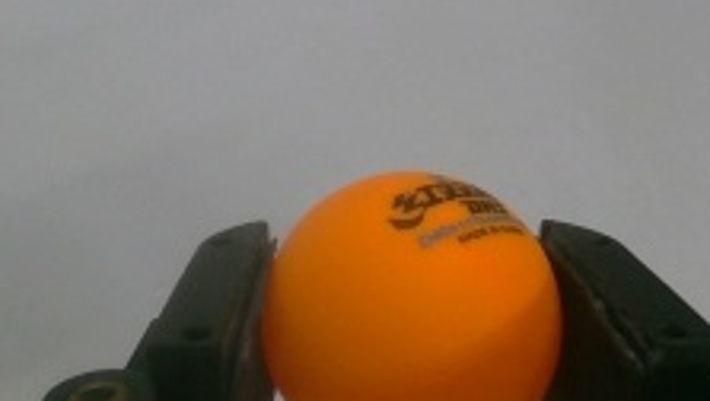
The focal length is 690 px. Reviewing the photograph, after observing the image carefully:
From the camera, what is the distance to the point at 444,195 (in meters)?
0.078

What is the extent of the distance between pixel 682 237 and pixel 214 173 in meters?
0.203

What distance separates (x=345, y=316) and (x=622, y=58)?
1.065ft

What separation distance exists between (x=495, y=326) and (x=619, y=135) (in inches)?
10.89

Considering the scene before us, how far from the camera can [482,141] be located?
0.944 ft

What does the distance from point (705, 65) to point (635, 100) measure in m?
0.071

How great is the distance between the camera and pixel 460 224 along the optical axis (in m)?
0.074

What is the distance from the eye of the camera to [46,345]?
0.184 m

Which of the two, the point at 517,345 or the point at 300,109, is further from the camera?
the point at 300,109

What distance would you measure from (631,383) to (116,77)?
21.4 cm

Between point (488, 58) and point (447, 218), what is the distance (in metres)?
0.257

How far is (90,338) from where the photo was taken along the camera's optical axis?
0.189 m

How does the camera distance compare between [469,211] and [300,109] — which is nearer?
[469,211]

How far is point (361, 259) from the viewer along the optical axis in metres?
0.073

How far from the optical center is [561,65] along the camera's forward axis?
0.335m

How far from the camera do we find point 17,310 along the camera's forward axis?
7.34 inches

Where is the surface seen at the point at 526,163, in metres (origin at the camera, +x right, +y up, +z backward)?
(0.071, 0.015, -0.290)

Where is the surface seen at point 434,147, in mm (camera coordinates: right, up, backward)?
(31, 20, -276)

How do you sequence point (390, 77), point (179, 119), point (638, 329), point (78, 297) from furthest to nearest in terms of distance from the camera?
point (390, 77) > point (179, 119) > point (78, 297) > point (638, 329)

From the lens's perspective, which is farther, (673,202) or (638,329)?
(673,202)

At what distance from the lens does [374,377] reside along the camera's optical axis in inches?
2.86

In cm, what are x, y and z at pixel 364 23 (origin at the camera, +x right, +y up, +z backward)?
(0.4, 7.5, -29.9)

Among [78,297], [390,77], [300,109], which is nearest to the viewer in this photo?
[78,297]
